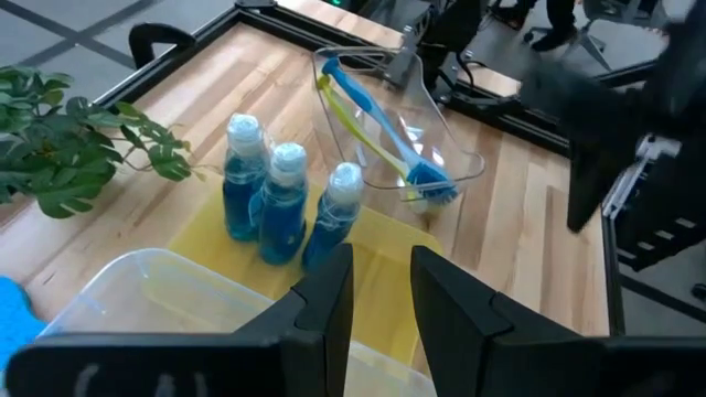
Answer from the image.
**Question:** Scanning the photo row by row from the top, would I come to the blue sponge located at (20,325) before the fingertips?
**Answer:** no

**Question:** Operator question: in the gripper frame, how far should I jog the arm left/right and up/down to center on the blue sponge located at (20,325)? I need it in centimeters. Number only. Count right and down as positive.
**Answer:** [-31.3, 15.9]

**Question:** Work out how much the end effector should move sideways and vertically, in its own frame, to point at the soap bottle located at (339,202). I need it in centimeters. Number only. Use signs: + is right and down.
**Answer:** [-2.5, 5.2]

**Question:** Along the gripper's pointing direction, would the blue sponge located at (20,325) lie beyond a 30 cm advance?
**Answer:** no

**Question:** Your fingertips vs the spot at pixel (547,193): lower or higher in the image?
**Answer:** lower

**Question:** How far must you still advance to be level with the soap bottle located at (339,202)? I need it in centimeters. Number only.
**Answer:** 19.6

